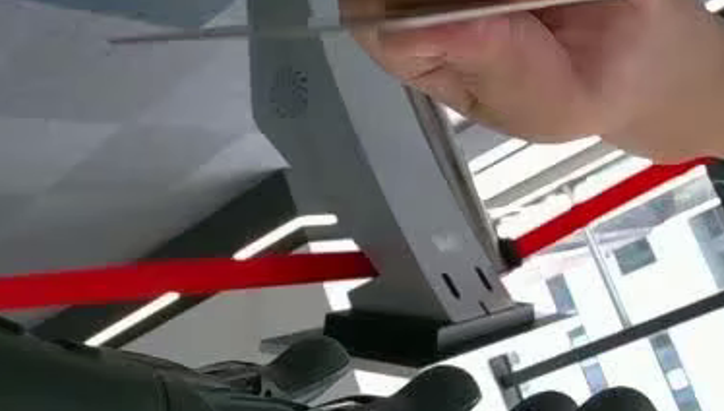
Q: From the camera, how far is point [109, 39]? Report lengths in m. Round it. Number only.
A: 2.07
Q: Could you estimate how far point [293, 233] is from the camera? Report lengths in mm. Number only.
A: 3363
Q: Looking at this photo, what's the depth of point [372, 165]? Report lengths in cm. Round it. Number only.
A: 133
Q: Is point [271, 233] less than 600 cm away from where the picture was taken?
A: yes
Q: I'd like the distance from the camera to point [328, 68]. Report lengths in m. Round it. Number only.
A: 1.39
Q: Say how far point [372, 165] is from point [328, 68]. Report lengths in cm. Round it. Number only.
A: 19
